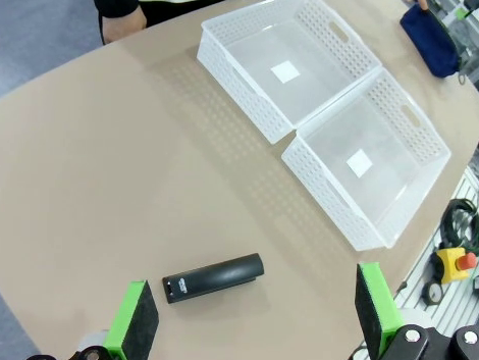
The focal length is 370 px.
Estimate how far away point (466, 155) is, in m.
0.748
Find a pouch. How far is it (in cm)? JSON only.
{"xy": [429, 36], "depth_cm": 81.8}
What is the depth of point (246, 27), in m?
0.610
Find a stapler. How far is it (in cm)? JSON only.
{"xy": [212, 278], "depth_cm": 41.6}
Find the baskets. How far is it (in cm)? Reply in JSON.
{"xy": [231, 81], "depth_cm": 54.8}
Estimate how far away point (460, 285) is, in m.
0.763
